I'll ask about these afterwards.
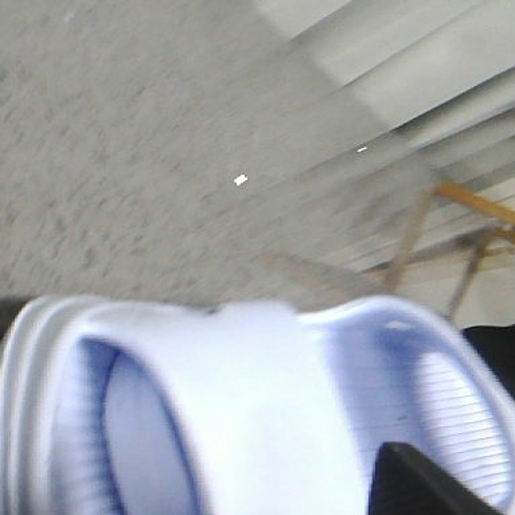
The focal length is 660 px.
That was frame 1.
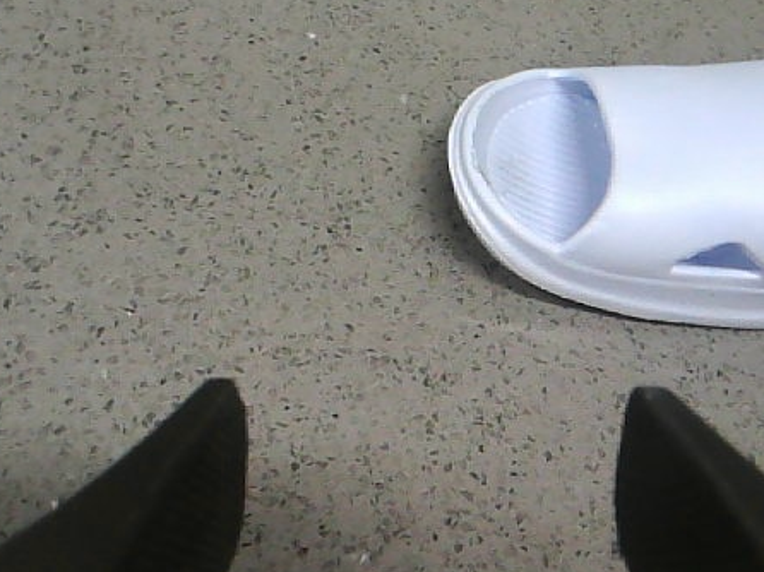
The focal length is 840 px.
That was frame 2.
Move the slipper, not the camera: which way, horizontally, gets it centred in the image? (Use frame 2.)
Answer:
left
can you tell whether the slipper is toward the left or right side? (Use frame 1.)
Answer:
left
